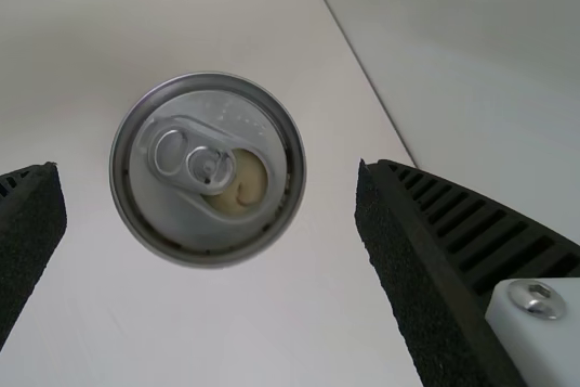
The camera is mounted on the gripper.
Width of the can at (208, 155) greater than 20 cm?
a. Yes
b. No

b.

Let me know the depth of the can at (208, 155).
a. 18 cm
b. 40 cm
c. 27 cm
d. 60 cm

c.

